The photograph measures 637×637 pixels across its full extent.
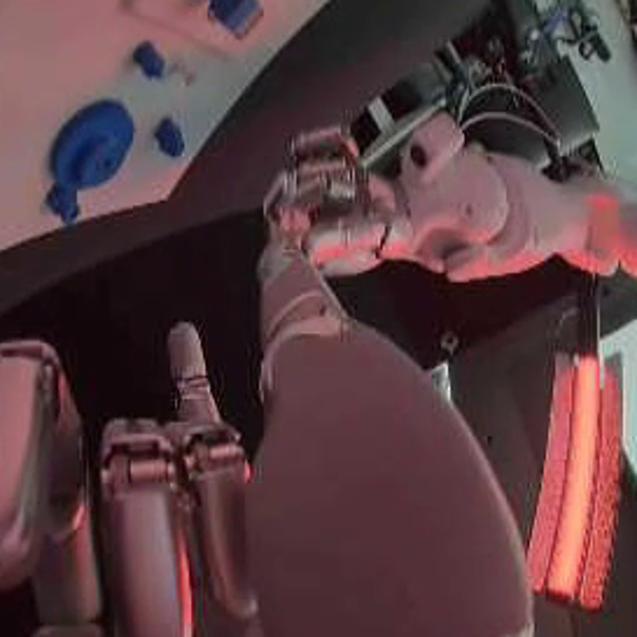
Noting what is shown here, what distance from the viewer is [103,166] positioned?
17.9cm

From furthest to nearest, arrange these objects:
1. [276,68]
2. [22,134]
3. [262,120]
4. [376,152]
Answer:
[376,152], [262,120], [276,68], [22,134]

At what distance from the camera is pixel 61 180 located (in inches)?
6.28

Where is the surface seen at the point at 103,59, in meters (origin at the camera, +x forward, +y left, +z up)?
(0.132, 0.112, 0.123)

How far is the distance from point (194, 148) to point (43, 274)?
190 millimetres

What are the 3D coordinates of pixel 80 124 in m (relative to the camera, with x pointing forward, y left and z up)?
(0.145, 0.136, 0.101)

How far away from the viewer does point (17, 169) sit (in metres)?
0.129

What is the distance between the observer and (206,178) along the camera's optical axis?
404mm

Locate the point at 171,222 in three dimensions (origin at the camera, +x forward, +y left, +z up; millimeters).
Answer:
(438, 215, 122)

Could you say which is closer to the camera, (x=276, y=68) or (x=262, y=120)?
(x=276, y=68)

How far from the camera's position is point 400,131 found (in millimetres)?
1535

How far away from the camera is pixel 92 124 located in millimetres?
150

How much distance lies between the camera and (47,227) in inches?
7.63

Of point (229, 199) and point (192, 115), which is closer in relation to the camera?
point (192, 115)

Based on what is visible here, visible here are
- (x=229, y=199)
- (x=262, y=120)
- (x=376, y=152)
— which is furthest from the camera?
(x=376, y=152)

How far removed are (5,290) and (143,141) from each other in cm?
17.1

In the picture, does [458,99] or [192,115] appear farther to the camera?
[458,99]

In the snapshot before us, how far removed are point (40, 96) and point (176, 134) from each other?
0.122 m

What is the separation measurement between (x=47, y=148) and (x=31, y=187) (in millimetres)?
29

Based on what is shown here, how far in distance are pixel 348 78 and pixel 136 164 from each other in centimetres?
32.4

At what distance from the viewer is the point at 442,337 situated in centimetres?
316.8

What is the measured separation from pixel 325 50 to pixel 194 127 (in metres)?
0.161

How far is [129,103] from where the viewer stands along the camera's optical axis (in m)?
0.177
